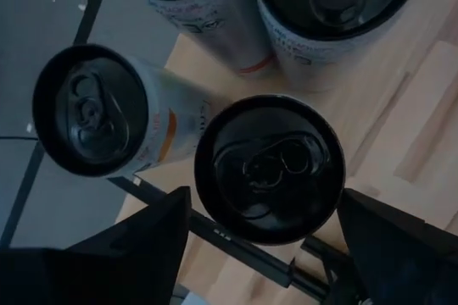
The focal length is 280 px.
[request] I want to know how far the dark-topped can at pixel (x=269, y=169) is from the camera. (Unit: cm) Return JSON.
[reply] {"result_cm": 10.6}
[request] Does the extended centerline of the gripper come within 3.4 cm of the dark-topped can at pixel (x=269, y=169)? Return JSON.
[reply] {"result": true}
